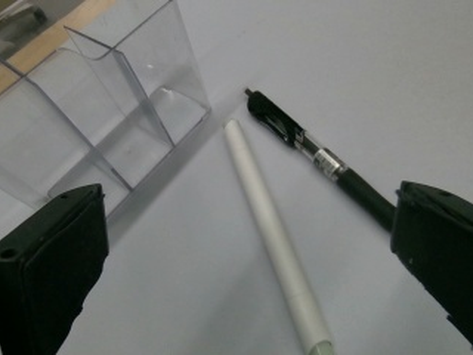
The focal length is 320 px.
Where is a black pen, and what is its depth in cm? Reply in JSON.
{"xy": [317, 156], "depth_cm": 18.5}
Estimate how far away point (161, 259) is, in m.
0.18
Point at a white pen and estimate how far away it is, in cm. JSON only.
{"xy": [272, 238], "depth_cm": 16.8}
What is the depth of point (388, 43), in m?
0.23
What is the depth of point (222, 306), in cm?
16.2
